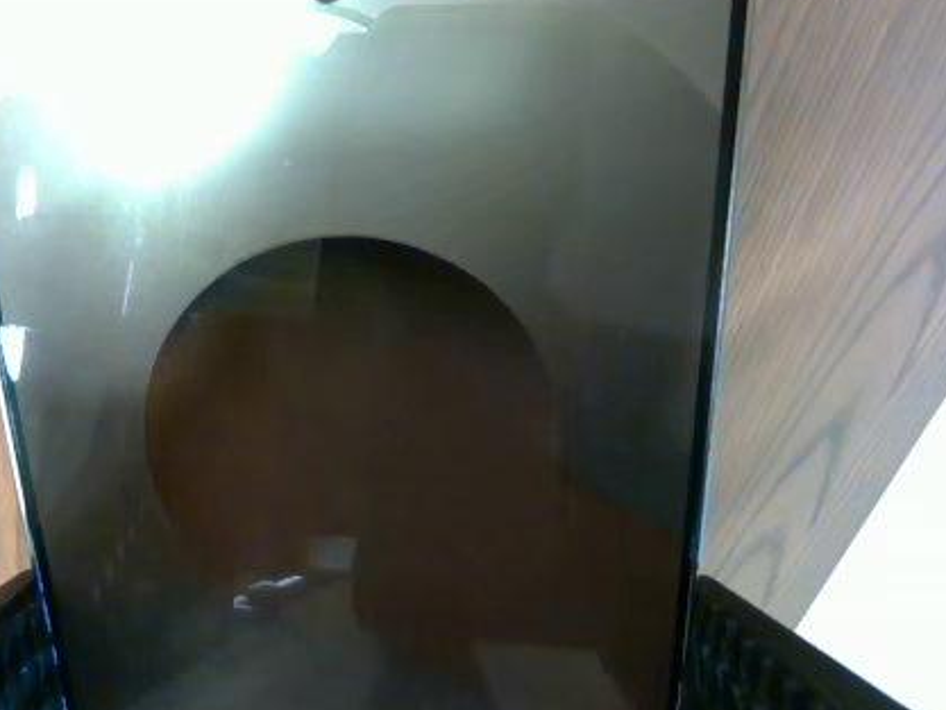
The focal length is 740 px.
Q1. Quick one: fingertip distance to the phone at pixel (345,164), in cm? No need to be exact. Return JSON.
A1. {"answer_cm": 6}

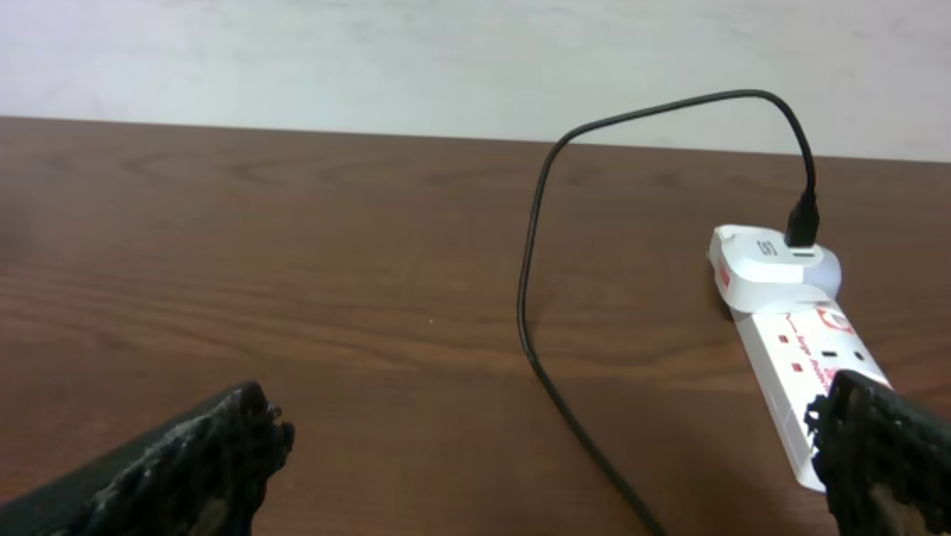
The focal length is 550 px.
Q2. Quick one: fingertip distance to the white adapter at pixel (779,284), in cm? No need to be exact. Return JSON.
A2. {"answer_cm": 27}

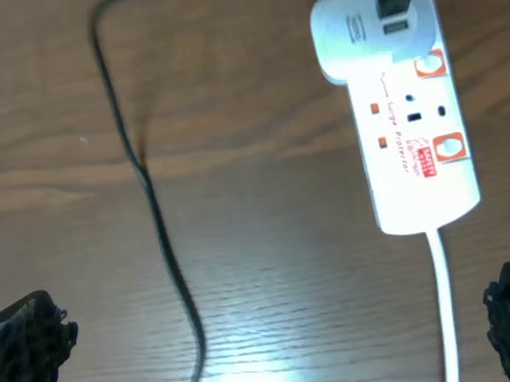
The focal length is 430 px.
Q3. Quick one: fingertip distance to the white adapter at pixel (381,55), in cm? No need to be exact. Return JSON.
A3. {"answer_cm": 19}

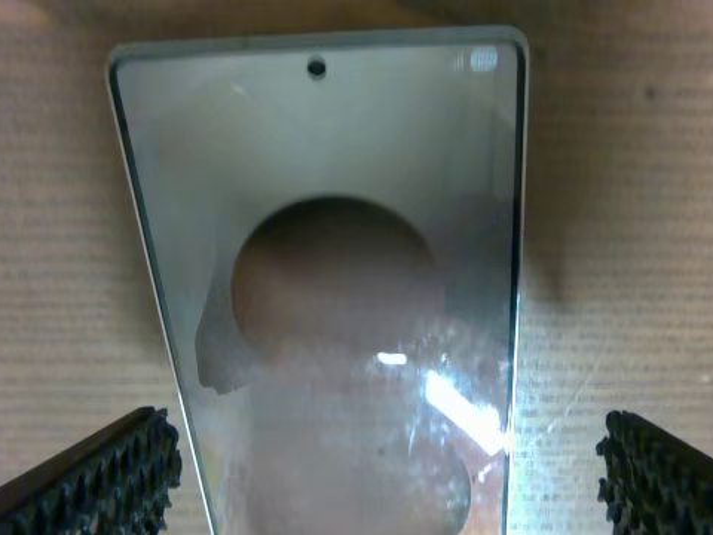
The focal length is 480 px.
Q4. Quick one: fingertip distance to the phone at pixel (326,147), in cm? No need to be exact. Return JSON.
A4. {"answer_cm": 6}

